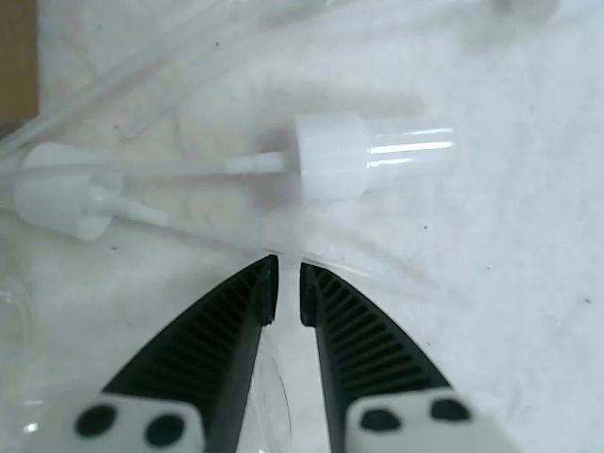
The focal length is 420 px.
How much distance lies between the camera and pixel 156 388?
0.08 meters

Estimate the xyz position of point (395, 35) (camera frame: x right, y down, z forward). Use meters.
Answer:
(0.030, -0.067, 0.150)

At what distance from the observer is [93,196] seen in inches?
5.67

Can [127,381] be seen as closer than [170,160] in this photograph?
Yes

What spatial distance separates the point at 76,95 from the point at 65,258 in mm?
58

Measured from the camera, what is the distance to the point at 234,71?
0.15 m

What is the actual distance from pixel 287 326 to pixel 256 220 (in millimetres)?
45

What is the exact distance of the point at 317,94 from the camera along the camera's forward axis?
5.96 inches

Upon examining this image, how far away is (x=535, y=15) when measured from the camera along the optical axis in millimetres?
153

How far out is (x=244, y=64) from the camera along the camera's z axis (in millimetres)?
147

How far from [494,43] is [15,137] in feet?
0.56

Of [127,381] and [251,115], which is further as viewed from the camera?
[251,115]

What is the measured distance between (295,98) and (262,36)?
2.3cm

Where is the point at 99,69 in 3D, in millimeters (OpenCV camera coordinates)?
(-69, -52, 141)

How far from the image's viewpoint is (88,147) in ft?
0.49

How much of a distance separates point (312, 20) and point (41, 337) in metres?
0.15

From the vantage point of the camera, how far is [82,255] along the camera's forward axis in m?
0.16

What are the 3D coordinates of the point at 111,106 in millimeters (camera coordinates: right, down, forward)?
(-67, -41, 145)

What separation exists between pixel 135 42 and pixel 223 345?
10.5 centimetres

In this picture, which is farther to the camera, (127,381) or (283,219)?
(283,219)

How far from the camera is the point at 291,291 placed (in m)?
0.17
